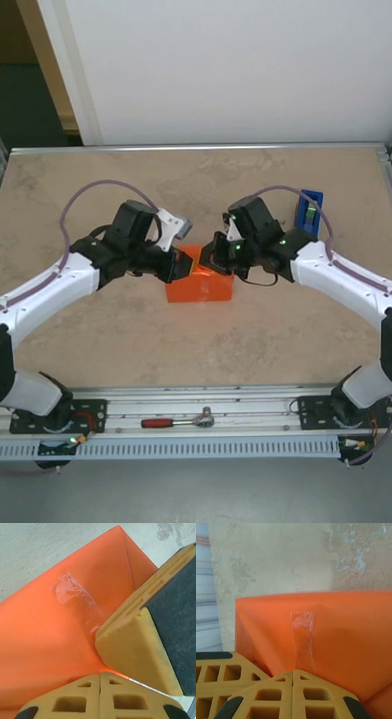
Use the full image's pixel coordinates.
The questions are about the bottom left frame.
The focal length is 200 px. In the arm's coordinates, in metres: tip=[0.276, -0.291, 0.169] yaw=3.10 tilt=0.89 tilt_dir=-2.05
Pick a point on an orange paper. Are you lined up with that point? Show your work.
Orange paper: pixel (22, 640)
Spot straight below the gripper: (34, 678)
Error right in the image: about -0.037 m
Error up in the image: about 0.015 m
Image right, in the arm's axes = (cos(yaw), sin(yaw)) = (cos(3.10), sin(3.10)) = (-0.999, 0.042)
Image up, in the arm's axes = (-sin(yaw), cos(yaw)) = (-0.042, -0.999)
Move = error right * image right + error up * image up = -0.037 * (-0.999, 0.042) + 0.015 * (-0.042, -0.999) = (0.036, -0.017) m
Target = tip + move = (0.276, -0.291) + (0.036, -0.017) = (0.312, -0.308) m
Distance to move = sqrt(0.036^2 + (-0.017)^2) = 0.040 m
Lined up (within 0.02 m)? 0.040 >= 0.02, so no
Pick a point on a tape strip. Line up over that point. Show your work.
Tape strip: pixel (74, 593)
Spot straight below the gripper: (34, 678)
Error right in the image: about -0.017 m (measured in the arm's xy plane; from this camera angle, the point appears right of the landing spot)
Error up in the image: about 0.039 m
Image right, in the arm's axes = (cos(yaw), sin(yaw)) = (cos(3.10), sin(3.10)) = (-0.999, 0.042)
Image up, in the arm's axes = (-sin(yaw), cos(yaw)) = (-0.042, -0.999)
Move = error right * image right + error up * image up = -0.017 * (-0.999, 0.042) + 0.039 * (-0.042, -0.999) = (0.015, -0.040) m
Target = tip + move = (0.276, -0.291) + (0.015, -0.040) = (0.291, -0.331) m
Distance to move = sqrt(0.015^2 + (-0.040)^2) = 0.043 m
Already lined up (within 0.02 m)? 0.043 >= 0.02, so no
